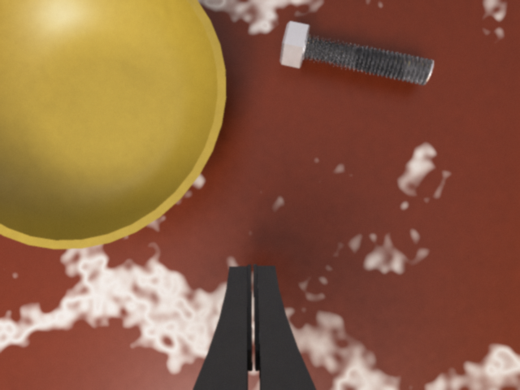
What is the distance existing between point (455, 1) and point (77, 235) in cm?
17.4

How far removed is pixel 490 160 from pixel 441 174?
0.020 meters

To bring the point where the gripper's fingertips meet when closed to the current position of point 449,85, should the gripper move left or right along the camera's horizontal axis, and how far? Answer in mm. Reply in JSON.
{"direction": "right", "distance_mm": 80}

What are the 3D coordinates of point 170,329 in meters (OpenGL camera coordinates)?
(-0.036, -0.054, -0.137)

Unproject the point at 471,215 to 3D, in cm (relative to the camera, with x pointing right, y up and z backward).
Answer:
(8.3, -0.8, -13.3)

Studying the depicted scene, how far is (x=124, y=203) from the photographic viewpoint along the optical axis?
0.428 feet

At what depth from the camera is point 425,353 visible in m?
0.129

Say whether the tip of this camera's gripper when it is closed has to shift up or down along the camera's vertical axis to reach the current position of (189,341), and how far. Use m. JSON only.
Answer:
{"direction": "down", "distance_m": 0.030}

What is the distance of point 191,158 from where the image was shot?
4.88 inches

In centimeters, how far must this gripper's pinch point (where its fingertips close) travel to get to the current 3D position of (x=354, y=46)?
9.5

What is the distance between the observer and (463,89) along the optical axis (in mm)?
137

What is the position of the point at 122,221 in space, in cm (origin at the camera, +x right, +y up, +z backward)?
(-4.9, -0.9, -12.1)

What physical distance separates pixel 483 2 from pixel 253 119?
106 millimetres

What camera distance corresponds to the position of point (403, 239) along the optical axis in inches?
5.26

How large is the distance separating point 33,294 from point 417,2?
200 millimetres

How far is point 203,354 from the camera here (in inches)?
5.31

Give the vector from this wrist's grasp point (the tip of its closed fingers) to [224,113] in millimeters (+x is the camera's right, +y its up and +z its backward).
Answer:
(-12, 63, -22)

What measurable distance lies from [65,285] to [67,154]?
5.4 cm

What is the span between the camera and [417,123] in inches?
5.41

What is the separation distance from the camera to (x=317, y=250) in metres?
0.136

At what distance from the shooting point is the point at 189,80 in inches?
5.33
